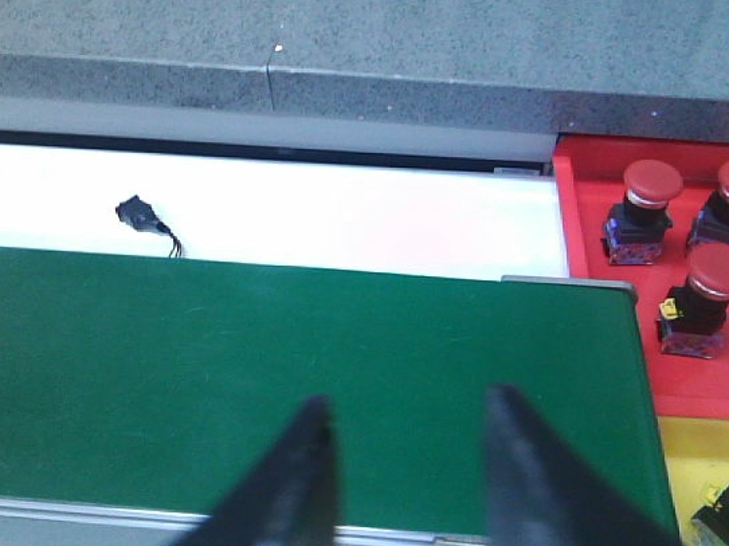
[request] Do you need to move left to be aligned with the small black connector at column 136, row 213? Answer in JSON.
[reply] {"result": true}
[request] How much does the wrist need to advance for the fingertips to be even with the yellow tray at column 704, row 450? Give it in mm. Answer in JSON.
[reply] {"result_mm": 228}
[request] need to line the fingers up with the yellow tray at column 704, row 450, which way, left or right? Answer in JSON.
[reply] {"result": "right"}
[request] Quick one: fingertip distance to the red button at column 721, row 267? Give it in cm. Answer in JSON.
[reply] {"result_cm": 33.4}
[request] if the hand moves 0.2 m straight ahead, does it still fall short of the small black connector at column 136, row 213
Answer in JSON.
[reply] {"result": true}
